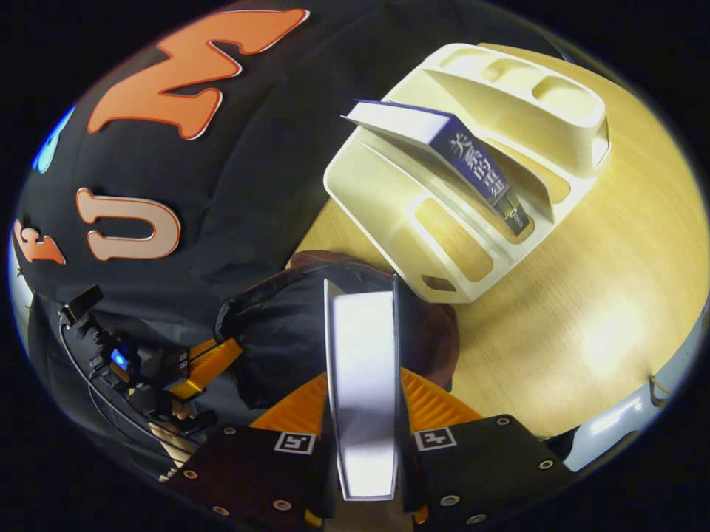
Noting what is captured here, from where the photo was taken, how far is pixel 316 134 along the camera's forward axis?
1.374ft

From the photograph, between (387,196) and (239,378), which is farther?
(387,196)

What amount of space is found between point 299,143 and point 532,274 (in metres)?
0.497

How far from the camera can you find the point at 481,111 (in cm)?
23.7

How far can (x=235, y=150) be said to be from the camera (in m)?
0.362

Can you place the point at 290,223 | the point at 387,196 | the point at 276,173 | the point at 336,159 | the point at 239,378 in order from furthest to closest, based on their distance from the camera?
1. the point at 290,223
2. the point at 276,173
3. the point at 387,196
4. the point at 336,159
5. the point at 239,378

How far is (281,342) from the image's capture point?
249mm

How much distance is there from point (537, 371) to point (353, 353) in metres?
0.347

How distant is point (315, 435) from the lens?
2.59 inches

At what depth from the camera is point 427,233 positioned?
1.282 ft

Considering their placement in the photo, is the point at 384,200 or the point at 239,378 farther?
the point at 384,200

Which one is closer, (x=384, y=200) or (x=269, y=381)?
(x=269, y=381)

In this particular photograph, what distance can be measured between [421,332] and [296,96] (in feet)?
1.637

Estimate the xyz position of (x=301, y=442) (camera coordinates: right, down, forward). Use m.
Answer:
(-0.019, 0.071, 0.060)

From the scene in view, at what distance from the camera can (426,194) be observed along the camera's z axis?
39.8 centimetres

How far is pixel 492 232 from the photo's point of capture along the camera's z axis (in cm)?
30.9

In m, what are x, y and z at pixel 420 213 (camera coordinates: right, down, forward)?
(0.117, -0.108, 0.405)

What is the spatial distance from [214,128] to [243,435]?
1.544ft

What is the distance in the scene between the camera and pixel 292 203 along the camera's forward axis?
1.837 ft

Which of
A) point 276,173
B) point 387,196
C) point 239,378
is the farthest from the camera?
point 276,173

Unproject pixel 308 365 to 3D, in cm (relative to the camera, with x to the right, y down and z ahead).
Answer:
(-5.5, 13.1, 25.0)

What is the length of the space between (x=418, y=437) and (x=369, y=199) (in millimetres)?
342

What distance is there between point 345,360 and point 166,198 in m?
0.509
